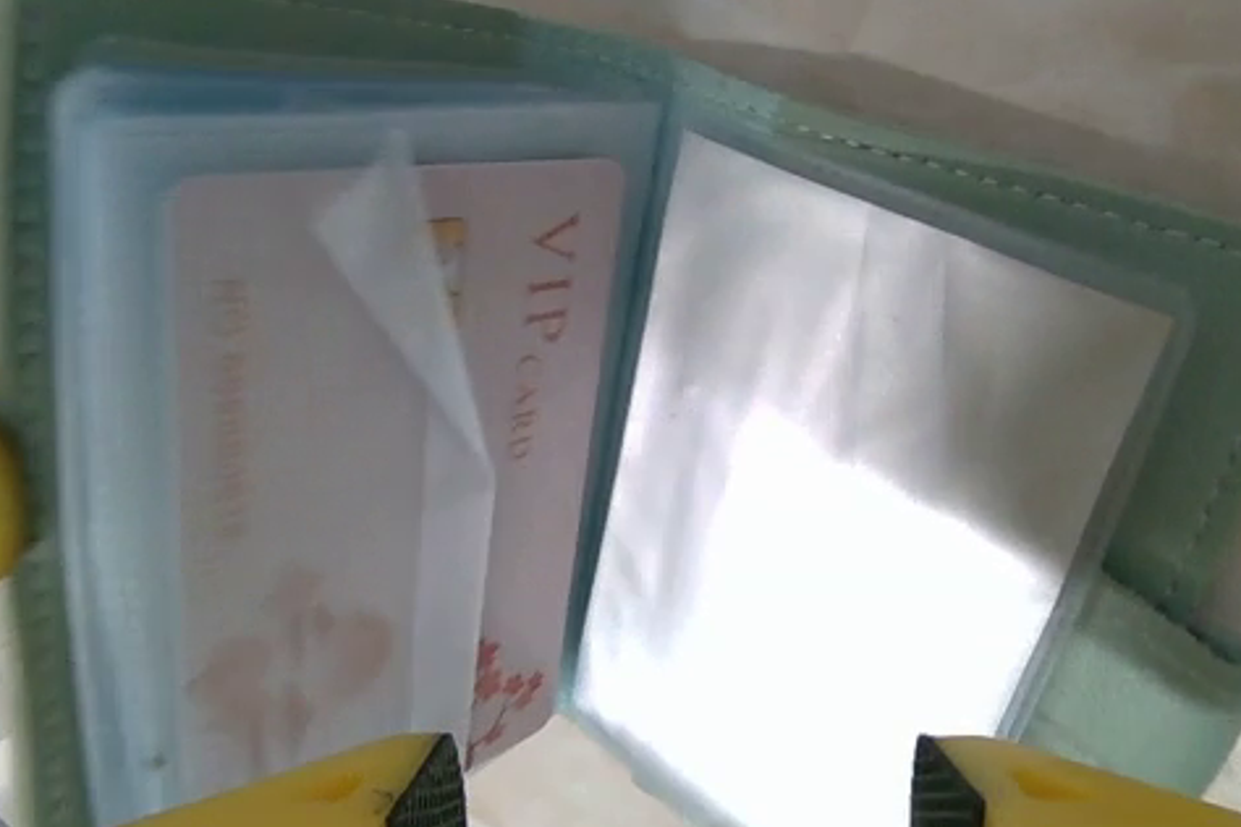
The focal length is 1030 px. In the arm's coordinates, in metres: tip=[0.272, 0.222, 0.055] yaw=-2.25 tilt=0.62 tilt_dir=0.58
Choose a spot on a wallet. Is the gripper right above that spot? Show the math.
Wallet: at (935, 409)
Going straight down, the gripper lands at: (887, 599)
Error right in the picture ~ 0.004 m
Error up in the picture ~ 0.025 m
Picture right, in the arm's axes = (cos(yaw), sin(yaw)) = (cos(-2.25), sin(-2.25)) = (-0.628, -0.778)
Picture up, in the arm's axes = (-sin(yaw), cos(yaw)) = (0.778, -0.628)
Move = error right * picture right + error up * picture up = 0.004 * (-0.628, -0.778) + 0.025 * (0.778, -0.628) = (0.017, -0.019) m
Target = tip + move = (0.272, 0.222) + (0.017, -0.019) = (0.289, 0.203) m
Distance to move = sqrt(0.017**2 + (-0.019)**2) = 0.025 m
Lined up (within 0.02 m)? 0.025 >= 0.02, so no
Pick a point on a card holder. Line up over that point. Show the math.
Card holder: at (134, 24)
Going straight down, the gripper lands at: (887, 599)
Error right in the picture ~ -0.043 m
Error up in the picture ~ 0.066 m
Picture right, in the arm's axes = (cos(yaw), sin(yaw)) = (cos(-2.25), sin(-2.25)) = (-0.628, -0.778)
Picture up, in the arm's axes = (-sin(yaw), cos(yaw)) = (0.778, -0.628)
Move = error right * picture right + error up * picture up = -0.043 * (-0.628, -0.778) + 0.066 * (0.778, -0.628) = (0.078, -0.008) m
Target = tip + move = (0.272, 0.222) + (0.078, -0.008) = (0.350, 0.214) m
Distance to move = sqrt(0.078**2 + (-0.008)**2) = 0.078 m
Lined up already (within 0.02 m)? 0.078 >= 0.02, so no
